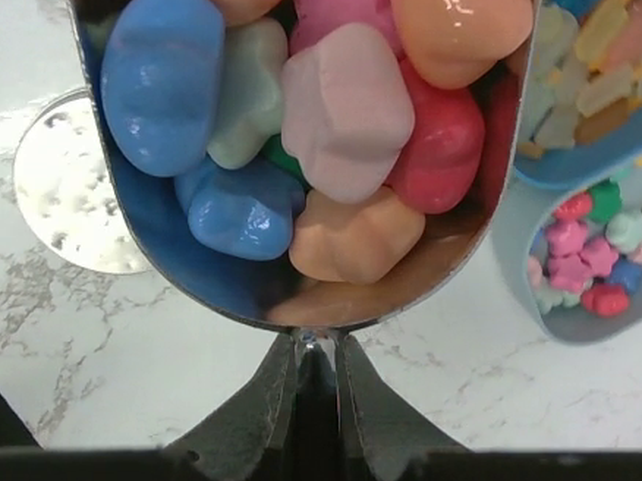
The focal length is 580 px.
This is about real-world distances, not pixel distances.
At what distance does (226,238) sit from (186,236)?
0.011m

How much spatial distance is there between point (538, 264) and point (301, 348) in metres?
0.224

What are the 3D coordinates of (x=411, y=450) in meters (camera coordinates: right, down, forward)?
(0.012, 0.028, 0.075)

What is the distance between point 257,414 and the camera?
9.0cm

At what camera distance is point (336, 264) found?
0.128m

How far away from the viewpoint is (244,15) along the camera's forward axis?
11.3cm

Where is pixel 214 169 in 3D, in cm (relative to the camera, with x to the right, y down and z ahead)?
(-2.3, -1.5, 12.5)

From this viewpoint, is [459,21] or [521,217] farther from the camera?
[521,217]

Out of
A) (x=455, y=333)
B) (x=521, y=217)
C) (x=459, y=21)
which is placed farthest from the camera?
(x=455, y=333)

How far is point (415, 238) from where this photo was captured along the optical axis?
130 mm

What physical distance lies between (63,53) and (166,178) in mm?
146

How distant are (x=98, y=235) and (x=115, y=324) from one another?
0.191 ft

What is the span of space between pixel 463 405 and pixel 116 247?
0.243 meters

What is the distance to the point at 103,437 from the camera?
1.077ft

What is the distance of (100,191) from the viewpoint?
10.01 inches

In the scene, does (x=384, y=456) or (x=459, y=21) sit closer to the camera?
(x=384, y=456)

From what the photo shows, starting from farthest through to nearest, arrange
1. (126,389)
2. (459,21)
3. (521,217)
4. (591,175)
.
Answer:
(126,389)
(521,217)
(591,175)
(459,21)

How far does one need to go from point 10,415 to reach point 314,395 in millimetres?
280

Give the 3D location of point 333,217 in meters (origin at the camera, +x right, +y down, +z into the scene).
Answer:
(0.003, -0.005, 0.125)

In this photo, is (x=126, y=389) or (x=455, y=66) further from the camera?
(x=126, y=389)

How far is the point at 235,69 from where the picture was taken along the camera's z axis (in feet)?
0.382

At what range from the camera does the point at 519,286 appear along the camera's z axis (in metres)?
0.299

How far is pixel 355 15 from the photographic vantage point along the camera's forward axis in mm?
113
